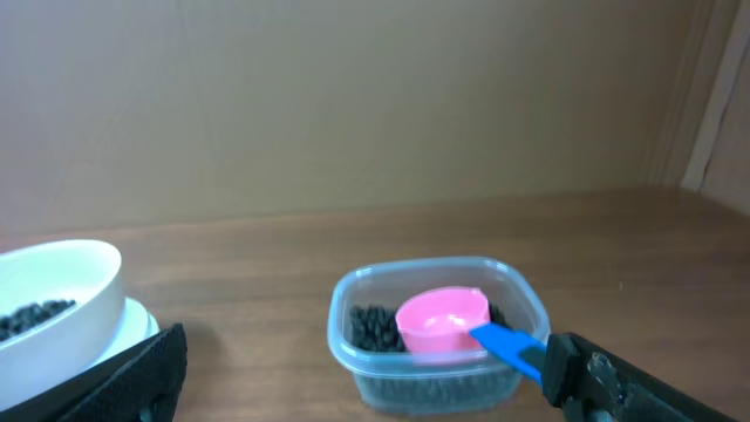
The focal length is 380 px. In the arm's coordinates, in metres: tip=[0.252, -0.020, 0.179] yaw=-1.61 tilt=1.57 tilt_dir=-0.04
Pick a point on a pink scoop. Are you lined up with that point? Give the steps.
Pink scoop: at (438, 315)
Spot straight below the gripper: below the image
Error right in the image ≈ 0.048 m
Error up in the image ≈ 0.190 m
Image right, in the arm's axes = (cos(yaw), sin(yaw)) = (cos(-1.61), sin(-1.61)) = (-0.039, -0.999)
Image up, in the arm's axes = (-sin(yaw), cos(yaw)) = (0.999, -0.039)
Move = error right × image right + error up × image up = 0.048 × (-0.039, -0.999) + 0.190 × (0.999, -0.039) = (0.188, -0.055) m
New position = tip + move = (0.252, -0.020) + (0.188, -0.055) = (0.440, -0.075) m
Length of the move = √(0.188² + (-0.055)²) = 0.196 m
Lined up (within 0.02 m)? 0.196 ≥ 0.02, so no
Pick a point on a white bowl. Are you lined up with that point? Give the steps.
White bowl: at (59, 270)
Spot straight below the gripper: below the image
Error right in the image ≈ -0.317 m
Error up in the image ≈ 0.239 m
Image right, in the arm's axes = (cos(yaw), sin(yaw)) = (cos(-1.61), sin(-1.61)) = (-0.039, -0.999)
Image up, in the arm's axes = (-sin(yaw), cos(yaw)) = (0.999, -0.039)
Move = error right × image right + error up × image up = -0.317 × (-0.039, -0.999) + 0.239 × (0.999, -0.039) = (0.251, 0.307) m
New position = tip + move = (0.252, -0.020) + (0.251, 0.307) = (0.503, 0.287) m
Length of the move = √(0.251² + 0.307²) = 0.397 m
Lined up (within 0.02 m)? 0.397 ≥ 0.02, so no
